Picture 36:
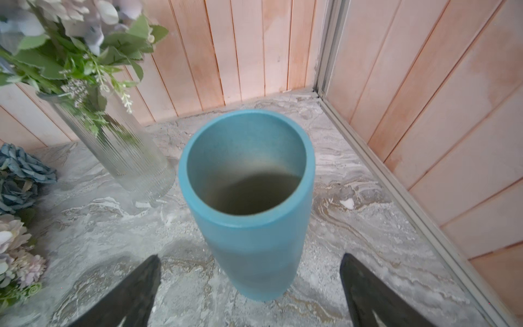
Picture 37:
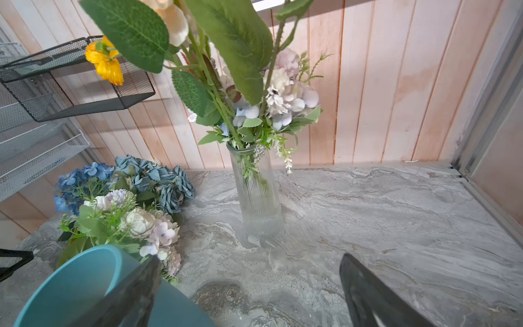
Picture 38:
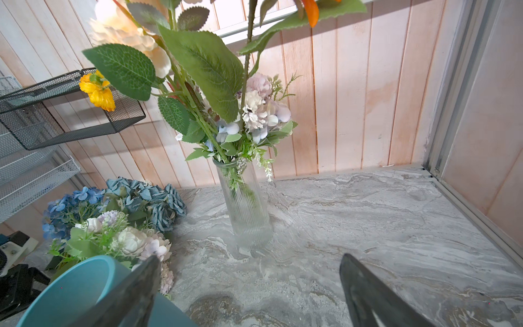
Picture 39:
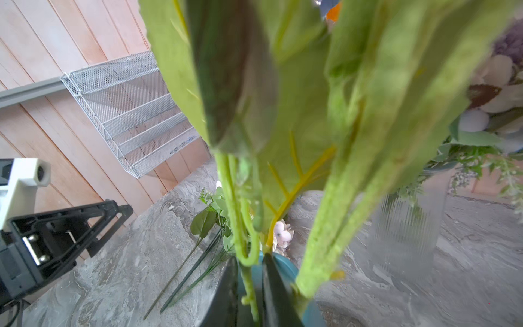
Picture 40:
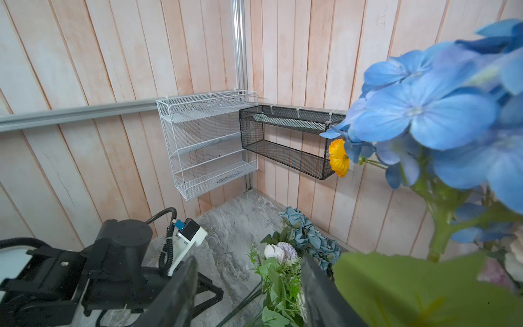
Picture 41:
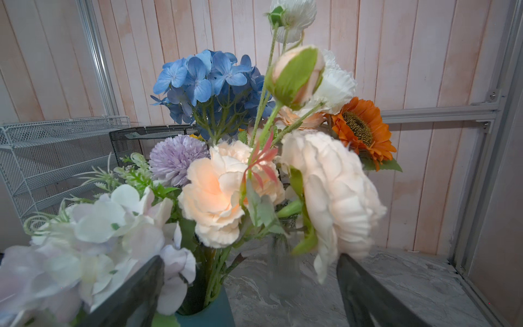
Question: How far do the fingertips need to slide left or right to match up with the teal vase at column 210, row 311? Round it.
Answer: Left 0.04 meters.

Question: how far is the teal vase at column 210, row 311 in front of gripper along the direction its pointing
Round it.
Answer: Around 0.06 meters.

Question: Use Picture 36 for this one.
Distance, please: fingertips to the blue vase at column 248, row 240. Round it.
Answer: Around 0.02 meters.

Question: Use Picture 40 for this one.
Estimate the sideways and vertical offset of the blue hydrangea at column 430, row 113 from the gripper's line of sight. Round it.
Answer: Right 0.08 meters; up 0.07 meters.

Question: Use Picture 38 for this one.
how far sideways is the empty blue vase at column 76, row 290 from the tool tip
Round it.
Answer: Left 0.16 meters.

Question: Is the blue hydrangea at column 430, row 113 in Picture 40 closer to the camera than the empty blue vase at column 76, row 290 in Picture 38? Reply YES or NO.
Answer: YES.

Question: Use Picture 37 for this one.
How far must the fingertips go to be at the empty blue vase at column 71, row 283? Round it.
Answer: Around 0.17 meters.

